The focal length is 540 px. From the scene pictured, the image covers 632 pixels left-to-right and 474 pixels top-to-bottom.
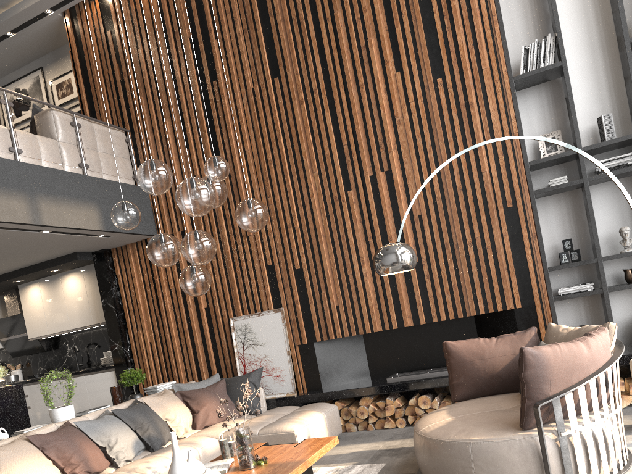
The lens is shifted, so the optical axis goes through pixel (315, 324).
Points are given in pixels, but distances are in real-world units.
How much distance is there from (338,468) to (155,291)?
3.61 m

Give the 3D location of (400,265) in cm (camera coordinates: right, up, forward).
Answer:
(60, 42, 382)

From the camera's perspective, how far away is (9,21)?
22.8ft

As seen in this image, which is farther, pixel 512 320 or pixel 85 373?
pixel 85 373

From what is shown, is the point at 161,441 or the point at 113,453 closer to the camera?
the point at 113,453

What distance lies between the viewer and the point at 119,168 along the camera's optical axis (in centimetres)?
643

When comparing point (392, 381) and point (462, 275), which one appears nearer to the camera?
point (462, 275)

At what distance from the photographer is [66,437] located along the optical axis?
4.19m

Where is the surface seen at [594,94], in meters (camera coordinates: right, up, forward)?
(2.66, 2.21, 5.17)

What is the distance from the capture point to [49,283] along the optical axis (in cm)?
765

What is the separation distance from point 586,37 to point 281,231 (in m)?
3.54

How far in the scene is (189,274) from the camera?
3950 mm

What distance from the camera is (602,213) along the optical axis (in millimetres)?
5234

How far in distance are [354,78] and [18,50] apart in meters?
5.19

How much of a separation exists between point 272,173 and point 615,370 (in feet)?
13.3

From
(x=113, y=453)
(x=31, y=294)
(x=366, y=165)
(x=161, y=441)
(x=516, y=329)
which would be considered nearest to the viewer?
(x=113, y=453)

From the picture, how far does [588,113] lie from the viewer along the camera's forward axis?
5.21m

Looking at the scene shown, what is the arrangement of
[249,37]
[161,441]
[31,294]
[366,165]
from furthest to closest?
1. [31,294]
2. [249,37]
3. [366,165]
4. [161,441]

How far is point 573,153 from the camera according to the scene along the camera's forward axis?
499 cm

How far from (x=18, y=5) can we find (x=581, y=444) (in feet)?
26.2

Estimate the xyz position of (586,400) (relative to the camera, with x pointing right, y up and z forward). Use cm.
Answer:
(159, -44, 317)

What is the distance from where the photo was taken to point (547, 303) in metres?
5.04

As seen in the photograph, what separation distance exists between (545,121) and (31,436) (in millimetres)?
5407
